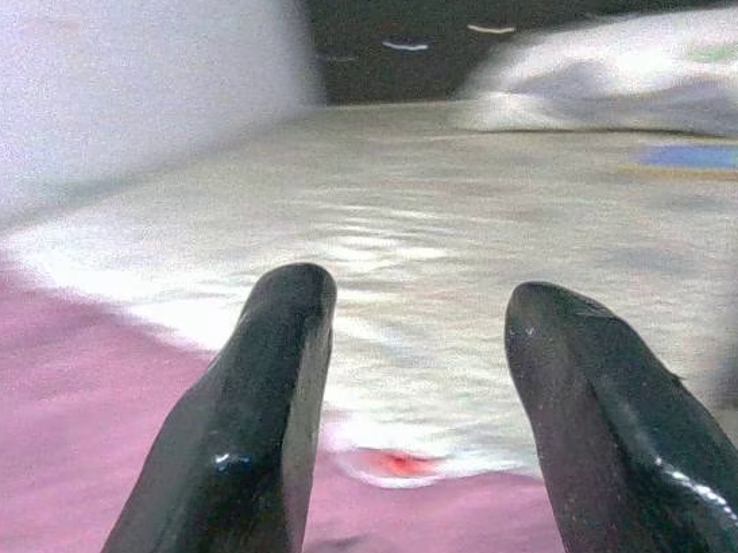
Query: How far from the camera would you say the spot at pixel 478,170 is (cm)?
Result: About 89.4cm from the camera.
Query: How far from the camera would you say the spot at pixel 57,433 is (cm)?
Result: About 44.0cm from the camera.
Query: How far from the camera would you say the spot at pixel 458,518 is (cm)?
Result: About 31.3cm from the camera.
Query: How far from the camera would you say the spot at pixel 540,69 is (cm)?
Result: About 97.0cm from the camera.
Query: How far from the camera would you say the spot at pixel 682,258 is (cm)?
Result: About 54.1cm from the camera.
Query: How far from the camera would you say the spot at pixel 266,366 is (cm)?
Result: About 6.7cm from the camera.
